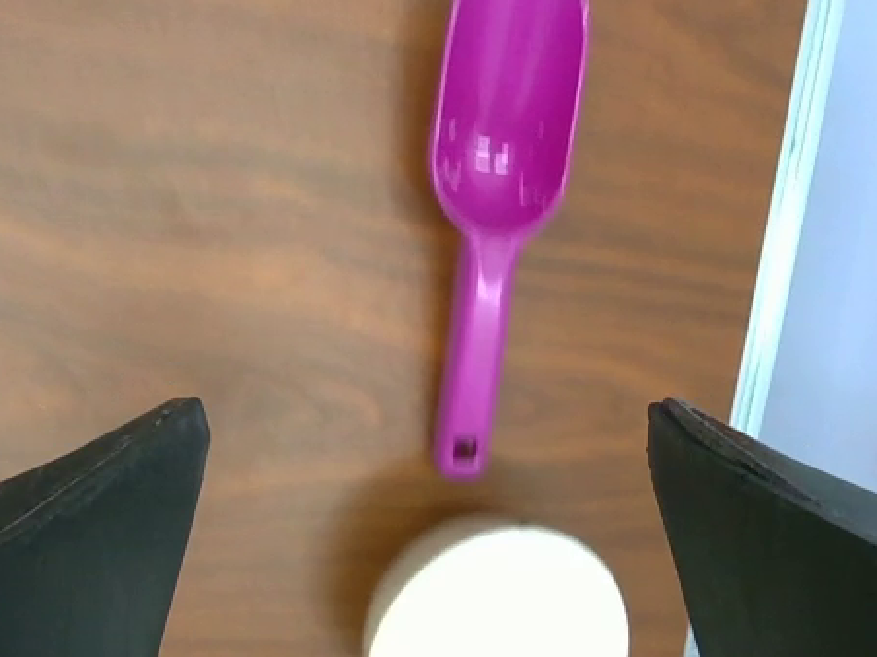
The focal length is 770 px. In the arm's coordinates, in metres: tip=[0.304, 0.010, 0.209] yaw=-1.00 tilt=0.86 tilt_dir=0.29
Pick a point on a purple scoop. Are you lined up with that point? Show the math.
Purple scoop: pixel (516, 53)
Where the gripper would land if lowered vertically: (289, 334)
Error right in the picture ≈ 0.092 m
Error up in the picture ≈ 0.121 m
Picture right, in the arm's axes = (cos(yaw), sin(yaw)) = (cos(-1.00), sin(-1.00)) = (0.540, -0.841)
Picture up, in the arm's axes = (-sin(yaw), cos(yaw)) = (0.841, 0.540)
Move = error right · picture right + error up · picture up = 0.092 · (0.540, -0.841) + 0.121 · (0.841, 0.540) = (0.151, -0.012) m
Target = tip + move = (0.304, 0.010) + (0.151, -0.012) = (0.455, -0.002) m
Length of the move = √(0.151² + (-0.012)²) = 0.151 m
Lined up (within 0.02 m)? 0.151 ≥ 0.02, so no
